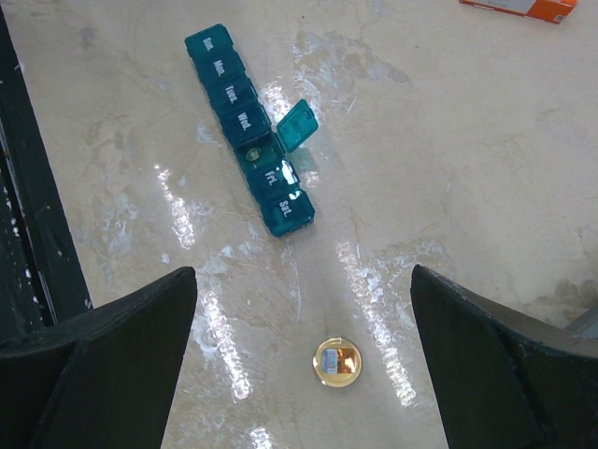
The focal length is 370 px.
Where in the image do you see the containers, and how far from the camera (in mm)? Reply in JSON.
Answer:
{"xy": [245, 126], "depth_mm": 311}

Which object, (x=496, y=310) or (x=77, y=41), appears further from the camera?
(x=77, y=41)

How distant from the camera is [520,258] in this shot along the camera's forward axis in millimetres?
309

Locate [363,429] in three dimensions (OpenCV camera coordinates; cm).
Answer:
(4.4, 15.7, 28.7)

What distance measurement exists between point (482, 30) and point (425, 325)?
1.118ft

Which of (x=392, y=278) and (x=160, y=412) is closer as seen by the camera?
(x=160, y=412)

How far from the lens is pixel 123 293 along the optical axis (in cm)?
31.1

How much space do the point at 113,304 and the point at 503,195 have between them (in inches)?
12.53

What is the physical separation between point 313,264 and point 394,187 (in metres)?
0.10

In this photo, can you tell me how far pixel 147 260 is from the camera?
12.42 inches

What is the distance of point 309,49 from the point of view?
1.150 ft

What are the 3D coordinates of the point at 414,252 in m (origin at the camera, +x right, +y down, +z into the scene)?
(0.092, 0.018, 0.312)

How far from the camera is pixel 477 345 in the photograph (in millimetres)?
91

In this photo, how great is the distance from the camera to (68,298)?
0.31 meters

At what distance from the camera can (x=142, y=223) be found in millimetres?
322

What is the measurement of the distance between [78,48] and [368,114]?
0.29 metres

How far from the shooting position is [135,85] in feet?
1.14
